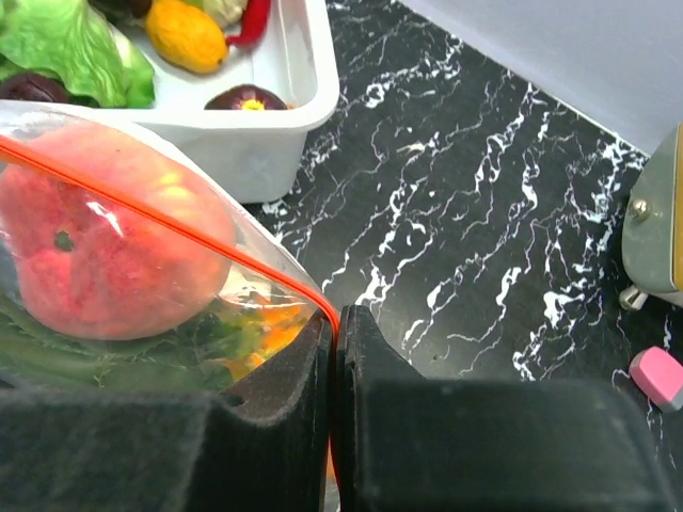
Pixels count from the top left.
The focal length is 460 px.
Give me the direct distance from the surface at <344, 191> to the surface at <534, 339>.
=> 9.5 in
The surface at <63, 318> is how far from the camera?
=> 6.2 in
The surface at <504, 74> or the surface at <534, 339>: which one is nearer the camera?
=> the surface at <534, 339>
Identify whichever of the surface at <169, 334> and the surface at <344, 191> lies farther from the camera.
=> the surface at <344, 191>
